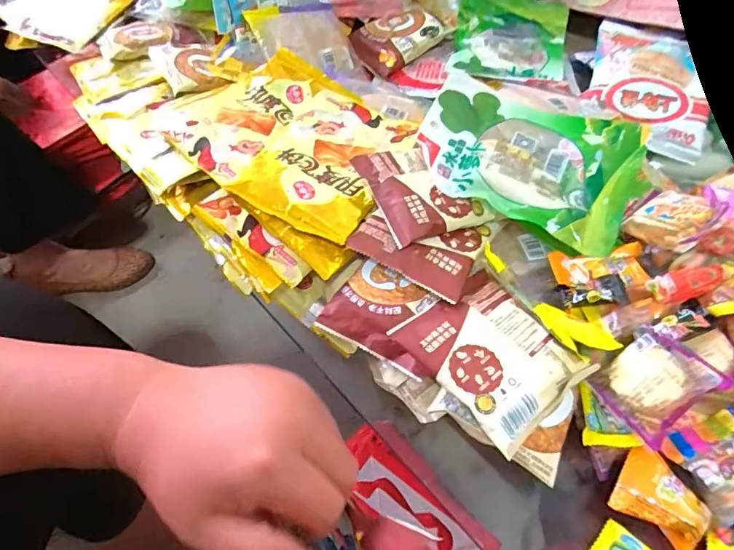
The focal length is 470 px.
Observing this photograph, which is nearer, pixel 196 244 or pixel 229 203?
pixel 229 203

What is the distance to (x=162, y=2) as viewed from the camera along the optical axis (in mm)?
559

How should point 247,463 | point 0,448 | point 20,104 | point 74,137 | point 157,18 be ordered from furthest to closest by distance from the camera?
point 74,137 → point 20,104 → point 157,18 → point 0,448 → point 247,463

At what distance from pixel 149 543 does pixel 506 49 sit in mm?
830

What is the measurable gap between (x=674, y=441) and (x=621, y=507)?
5.3 cm

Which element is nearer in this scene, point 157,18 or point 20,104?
point 157,18

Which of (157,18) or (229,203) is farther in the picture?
(157,18)

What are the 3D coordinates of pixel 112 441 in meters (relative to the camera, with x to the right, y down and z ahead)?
(-0.131, 0.086, 0.241)

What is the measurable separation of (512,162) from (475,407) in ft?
0.62

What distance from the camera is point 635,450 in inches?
11.64

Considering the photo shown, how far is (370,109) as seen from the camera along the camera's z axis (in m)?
0.43

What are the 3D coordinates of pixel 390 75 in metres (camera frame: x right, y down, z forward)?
(0.025, -0.215, 0.503)

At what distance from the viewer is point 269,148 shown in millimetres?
388

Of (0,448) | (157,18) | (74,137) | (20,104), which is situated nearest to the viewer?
(0,448)

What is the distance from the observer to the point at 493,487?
74.9cm

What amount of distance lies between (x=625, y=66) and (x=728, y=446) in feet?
1.08

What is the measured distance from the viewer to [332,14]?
1.689 feet

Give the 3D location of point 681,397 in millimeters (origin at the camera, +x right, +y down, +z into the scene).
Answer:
(183, 71, 272)

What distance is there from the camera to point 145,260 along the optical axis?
93.9cm

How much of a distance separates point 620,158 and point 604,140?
2.0 cm

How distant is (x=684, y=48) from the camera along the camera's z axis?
431 millimetres

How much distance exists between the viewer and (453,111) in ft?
1.26

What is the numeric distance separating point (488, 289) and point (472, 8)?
36.4 cm
